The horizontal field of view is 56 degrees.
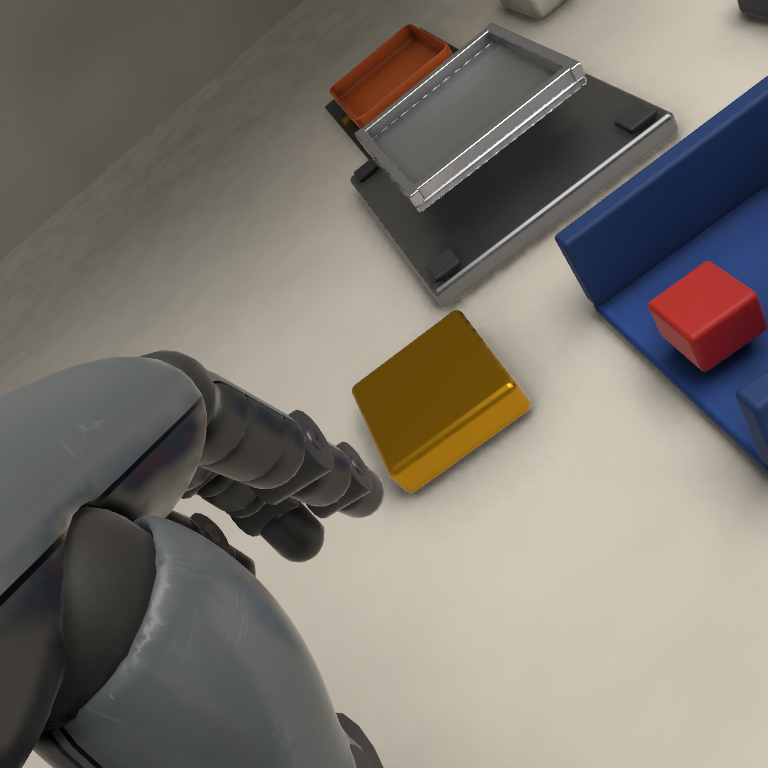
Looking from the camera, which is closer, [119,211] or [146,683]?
[146,683]

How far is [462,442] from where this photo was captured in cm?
45.5

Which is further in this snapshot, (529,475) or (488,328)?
(488,328)

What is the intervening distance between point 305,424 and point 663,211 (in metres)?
0.339

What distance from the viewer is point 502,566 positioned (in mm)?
405

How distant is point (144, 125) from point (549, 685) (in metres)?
1.487

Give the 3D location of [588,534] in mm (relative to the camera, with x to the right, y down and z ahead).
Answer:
(110, 81, 388)

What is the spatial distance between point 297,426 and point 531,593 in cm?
26.0

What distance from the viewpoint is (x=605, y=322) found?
18.47 inches

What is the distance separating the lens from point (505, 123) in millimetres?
545

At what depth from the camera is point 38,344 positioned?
1.031 m

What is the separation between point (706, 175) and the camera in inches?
16.88

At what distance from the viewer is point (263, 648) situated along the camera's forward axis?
0.088 meters

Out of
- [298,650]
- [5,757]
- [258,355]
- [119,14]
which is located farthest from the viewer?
[119,14]

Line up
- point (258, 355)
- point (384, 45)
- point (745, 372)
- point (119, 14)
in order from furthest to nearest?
point (119, 14) > point (384, 45) > point (258, 355) > point (745, 372)

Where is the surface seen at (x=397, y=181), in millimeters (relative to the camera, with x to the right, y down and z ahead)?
(11, -163, 579)

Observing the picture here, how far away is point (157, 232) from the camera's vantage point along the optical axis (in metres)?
1.033

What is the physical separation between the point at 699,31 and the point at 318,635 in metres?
0.564

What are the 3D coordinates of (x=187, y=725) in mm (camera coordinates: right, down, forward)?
(-22, 38, 80)

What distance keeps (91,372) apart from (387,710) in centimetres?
33.7

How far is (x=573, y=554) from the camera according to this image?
38.5cm

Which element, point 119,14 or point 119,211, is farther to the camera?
point 119,14

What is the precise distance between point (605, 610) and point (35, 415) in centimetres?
32.8
